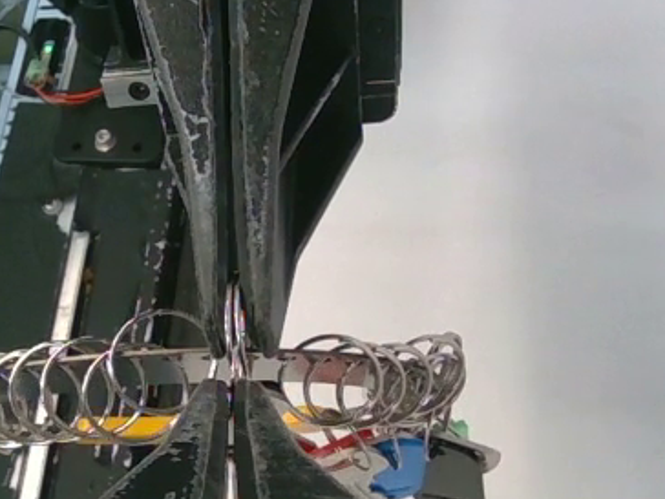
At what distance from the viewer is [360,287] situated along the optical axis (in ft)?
1.491

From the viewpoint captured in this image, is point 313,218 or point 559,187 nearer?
point 313,218

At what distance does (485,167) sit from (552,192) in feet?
0.135

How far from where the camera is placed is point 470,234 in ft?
1.531

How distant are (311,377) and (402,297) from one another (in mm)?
285

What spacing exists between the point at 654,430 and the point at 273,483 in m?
0.372

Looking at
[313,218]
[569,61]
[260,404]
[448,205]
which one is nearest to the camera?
[260,404]

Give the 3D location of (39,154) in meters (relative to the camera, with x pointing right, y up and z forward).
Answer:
(-0.190, 0.062, 0.496)

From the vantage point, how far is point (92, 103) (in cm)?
50.5

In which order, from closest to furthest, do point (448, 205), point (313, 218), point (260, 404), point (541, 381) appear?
point (260, 404)
point (313, 218)
point (541, 381)
point (448, 205)

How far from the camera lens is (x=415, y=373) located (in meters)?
0.188

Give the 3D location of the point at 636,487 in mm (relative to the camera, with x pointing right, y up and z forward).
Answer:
(151, -119, 404)

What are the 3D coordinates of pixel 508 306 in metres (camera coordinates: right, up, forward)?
(0.096, -0.032, 0.448)

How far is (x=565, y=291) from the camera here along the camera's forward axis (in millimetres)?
450

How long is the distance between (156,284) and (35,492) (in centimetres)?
13.6

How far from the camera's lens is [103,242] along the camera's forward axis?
469 millimetres

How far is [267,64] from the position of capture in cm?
15.3

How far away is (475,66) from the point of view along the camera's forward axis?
51.7cm

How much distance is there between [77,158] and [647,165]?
1.124 ft

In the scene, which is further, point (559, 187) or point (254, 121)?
point (559, 187)

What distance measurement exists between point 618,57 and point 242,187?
425 millimetres

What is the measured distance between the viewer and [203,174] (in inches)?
5.98

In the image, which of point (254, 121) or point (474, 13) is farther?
point (474, 13)
